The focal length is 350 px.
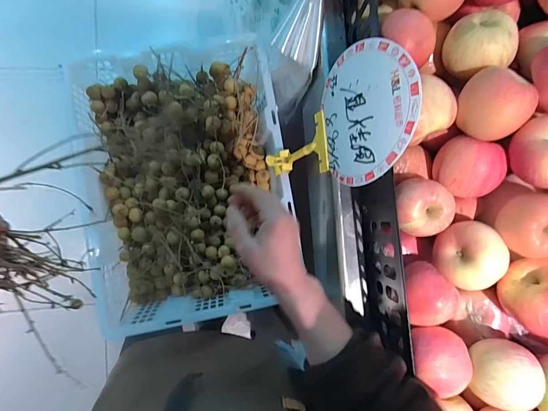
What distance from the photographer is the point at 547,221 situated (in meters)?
0.36

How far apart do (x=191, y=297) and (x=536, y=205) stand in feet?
1.83

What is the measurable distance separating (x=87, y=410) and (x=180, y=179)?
1.405ft

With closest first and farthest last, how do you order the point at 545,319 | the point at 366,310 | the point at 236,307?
the point at 545,319
the point at 366,310
the point at 236,307

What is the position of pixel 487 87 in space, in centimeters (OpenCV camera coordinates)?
(22.0, -12.2, 36.2)

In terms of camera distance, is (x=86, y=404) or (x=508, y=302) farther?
(x=86, y=404)

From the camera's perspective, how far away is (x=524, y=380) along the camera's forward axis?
35.2 centimetres

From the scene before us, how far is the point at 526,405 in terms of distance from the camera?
0.35 m

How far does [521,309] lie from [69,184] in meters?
0.64

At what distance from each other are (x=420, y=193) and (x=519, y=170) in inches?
4.17

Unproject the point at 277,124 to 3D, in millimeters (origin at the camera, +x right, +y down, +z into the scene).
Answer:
(5, -146, 620)

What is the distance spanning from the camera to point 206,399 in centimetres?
40.0

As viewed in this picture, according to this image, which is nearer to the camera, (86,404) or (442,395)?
(442,395)

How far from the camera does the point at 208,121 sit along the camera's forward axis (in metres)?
0.61

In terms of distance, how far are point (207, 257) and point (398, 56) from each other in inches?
18.07

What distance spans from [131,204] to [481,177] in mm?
568

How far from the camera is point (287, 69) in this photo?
587 mm

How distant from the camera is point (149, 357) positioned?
2.117ft

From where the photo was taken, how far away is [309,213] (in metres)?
0.61

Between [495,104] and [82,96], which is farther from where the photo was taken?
[82,96]

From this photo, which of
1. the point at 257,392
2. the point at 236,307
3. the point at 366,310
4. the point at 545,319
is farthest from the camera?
the point at 236,307

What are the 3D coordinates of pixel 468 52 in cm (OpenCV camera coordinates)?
(21.4, -16.9, 38.7)

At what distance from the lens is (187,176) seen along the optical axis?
0.63 metres
